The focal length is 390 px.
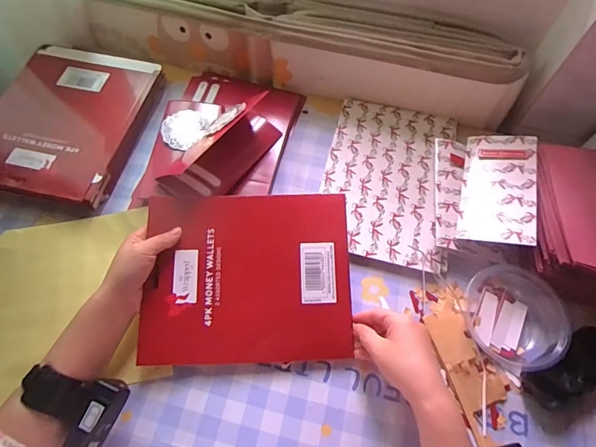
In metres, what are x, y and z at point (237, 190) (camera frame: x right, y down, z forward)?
(-0.082, -0.044, 0.522)

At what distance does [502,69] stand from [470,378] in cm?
40.2

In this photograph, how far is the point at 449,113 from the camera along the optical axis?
1.982 feet

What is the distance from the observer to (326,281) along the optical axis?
0.450 meters

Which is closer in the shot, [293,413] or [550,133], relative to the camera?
[293,413]

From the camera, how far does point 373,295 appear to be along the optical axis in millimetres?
487

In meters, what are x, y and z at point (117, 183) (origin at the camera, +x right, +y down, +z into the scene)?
(-0.253, -0.056, 0.546)

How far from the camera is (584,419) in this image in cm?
42.4

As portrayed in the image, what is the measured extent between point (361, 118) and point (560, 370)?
0.418 m

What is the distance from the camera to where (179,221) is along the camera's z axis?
1.515 ft

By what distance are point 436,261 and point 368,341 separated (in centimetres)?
15.6

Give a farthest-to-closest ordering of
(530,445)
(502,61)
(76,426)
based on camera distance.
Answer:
1. (502,61)
2. (530,445)
3. (76,426)

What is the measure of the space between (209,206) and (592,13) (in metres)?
0.509

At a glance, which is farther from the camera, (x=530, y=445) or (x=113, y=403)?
(x=530, y=445)

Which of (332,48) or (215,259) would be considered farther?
(332,48)

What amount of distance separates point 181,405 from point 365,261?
0.886ft

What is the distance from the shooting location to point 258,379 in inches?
17.15

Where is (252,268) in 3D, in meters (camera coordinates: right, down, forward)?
(-0.056, 0.055, 0.476)

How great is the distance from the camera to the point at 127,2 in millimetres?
597

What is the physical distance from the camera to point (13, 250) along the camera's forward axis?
48.1 centimetres

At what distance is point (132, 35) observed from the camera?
63.2 centimetres

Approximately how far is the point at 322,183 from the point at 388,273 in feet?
0.502

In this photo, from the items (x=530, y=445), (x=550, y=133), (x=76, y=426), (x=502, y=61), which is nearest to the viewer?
(x=76, y=426)
